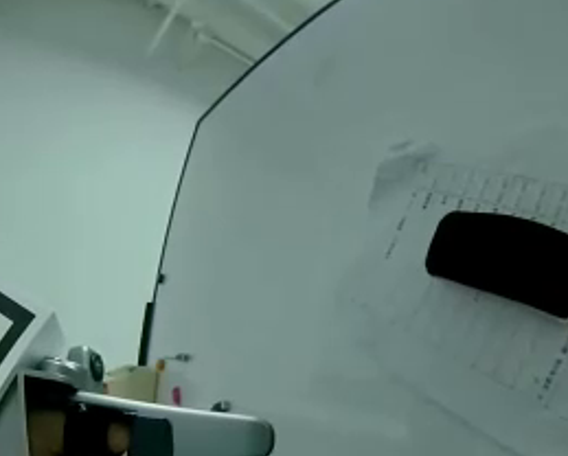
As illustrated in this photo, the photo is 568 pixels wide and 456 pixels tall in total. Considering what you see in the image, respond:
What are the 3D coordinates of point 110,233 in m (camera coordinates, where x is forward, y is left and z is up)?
(1.989, 1.043, 0.003)

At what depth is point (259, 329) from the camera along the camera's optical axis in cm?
42.9

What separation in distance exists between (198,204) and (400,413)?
0.668 meters

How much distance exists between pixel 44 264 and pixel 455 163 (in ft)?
6.863

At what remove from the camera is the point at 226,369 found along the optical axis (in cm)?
46.6

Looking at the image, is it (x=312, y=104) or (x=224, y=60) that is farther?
(x=224, y=60)

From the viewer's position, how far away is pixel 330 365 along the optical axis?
309mm

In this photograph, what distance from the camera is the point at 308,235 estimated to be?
41.6 cm

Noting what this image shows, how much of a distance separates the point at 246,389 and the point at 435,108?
1.344ft

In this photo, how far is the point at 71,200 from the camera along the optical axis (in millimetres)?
1901

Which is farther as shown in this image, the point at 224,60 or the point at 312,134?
the point at 224,60

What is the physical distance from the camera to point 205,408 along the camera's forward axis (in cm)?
48.5

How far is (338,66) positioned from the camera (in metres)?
0.529

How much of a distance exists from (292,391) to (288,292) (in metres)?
0.122

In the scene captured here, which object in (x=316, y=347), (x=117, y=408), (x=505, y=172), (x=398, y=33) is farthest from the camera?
(x=398, y=33)

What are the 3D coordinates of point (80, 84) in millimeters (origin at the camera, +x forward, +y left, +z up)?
(2062, 1301, 958)

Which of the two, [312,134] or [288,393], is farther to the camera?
[312,134]

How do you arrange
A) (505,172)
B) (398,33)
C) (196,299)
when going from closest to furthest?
(505,172) → (398,33) → (196,299)

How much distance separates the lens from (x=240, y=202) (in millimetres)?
613

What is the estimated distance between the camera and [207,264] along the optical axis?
2.095 ft

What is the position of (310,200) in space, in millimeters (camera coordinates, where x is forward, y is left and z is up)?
(441, -34, 36)

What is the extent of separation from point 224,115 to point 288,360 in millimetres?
709

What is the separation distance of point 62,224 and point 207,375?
1784 millimetres
